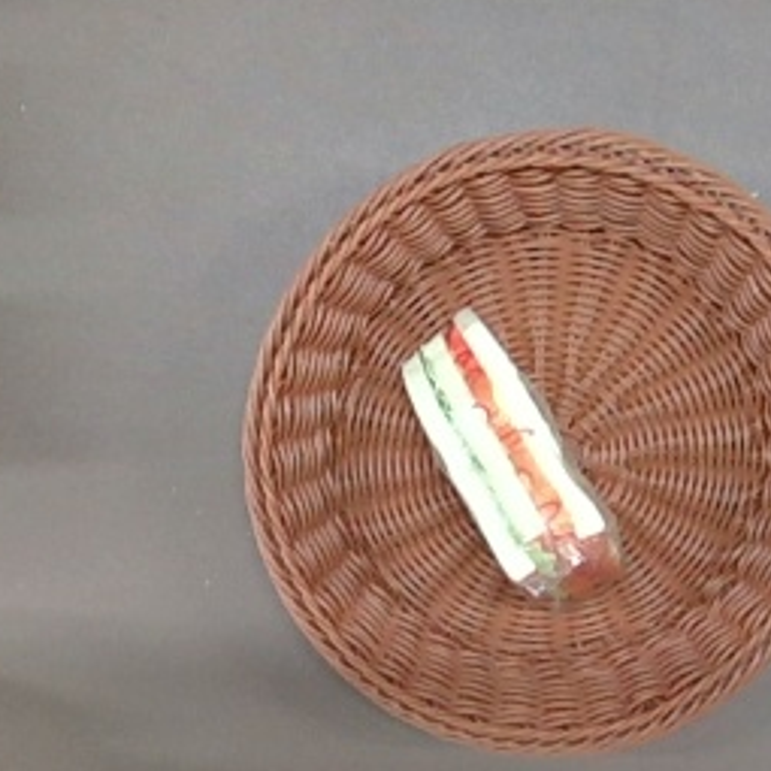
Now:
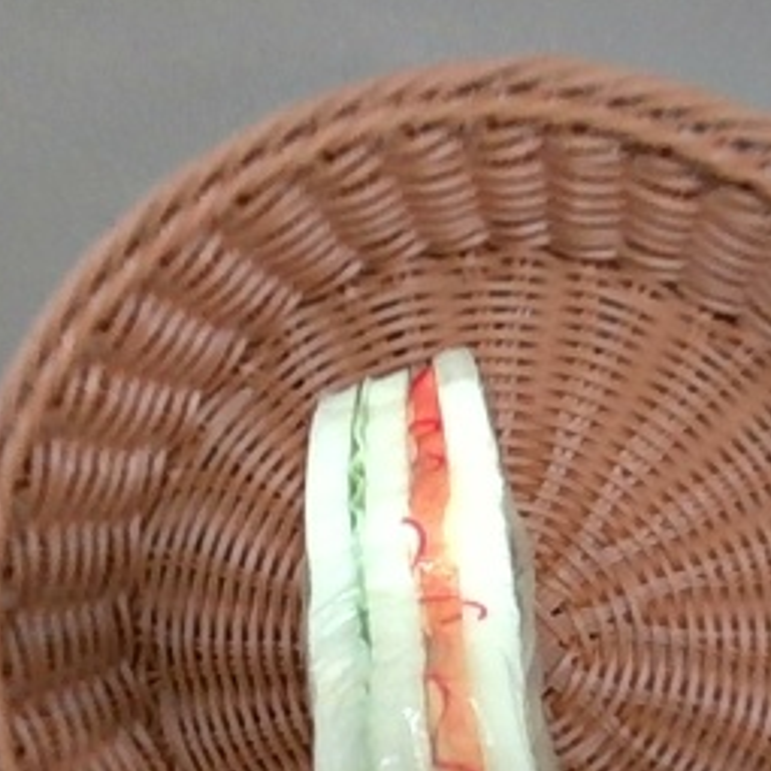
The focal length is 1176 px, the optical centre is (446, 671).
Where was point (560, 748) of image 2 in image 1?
[602, 497]
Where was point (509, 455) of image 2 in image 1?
[512, 353]
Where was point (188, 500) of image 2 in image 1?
[351, 450]
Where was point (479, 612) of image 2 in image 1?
[529, 432]
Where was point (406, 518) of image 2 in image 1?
[475, 404]
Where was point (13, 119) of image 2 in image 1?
[177, 289]
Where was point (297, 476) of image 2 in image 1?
[405, 411]
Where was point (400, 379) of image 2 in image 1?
[439, 337]
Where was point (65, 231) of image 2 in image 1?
[227, 336]
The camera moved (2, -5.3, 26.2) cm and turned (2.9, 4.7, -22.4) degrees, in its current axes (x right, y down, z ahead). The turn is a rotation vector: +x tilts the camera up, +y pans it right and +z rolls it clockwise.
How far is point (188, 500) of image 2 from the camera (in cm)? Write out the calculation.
Match in image 1: (351, 450)
Lens distortion: small
With the camera's turn undone = (351, 450) rotated by (-2.9, -4.7, 22.4) degrees = (337, 470)
Disparity in x = 337 − 188 = 149 px
Pixels from centre = 337 − 446 = -109 px
Depth = (focal length × move right − pixels from centre × move ahead) / disparity = (1176 × 2 − (-109) × 26.2) / 149 = (2352 − (-2855.8)) / 149 = 5207.8 / 149 = 35.0 cm
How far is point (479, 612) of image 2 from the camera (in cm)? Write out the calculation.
Match in image 1: (529, 432)
Lens distortion: small
With the camera's turn undone = (529, 432) rotated by (-2.9, -4.7, 22.4) degrees = (507, 523)
Disparity in y = 523 − 612 = -89 px
Pixels from centre = 523 − 671 = -148 px
Depth = (focal length × move down − pixels from centre × move ahead) / disparity = (1176 × (-5.3) − (-148) × 26.2) / (-89) = (-6232.8 − (-3877.6)) / (-89) = -2355.2 / (-89) = 26.5 cm
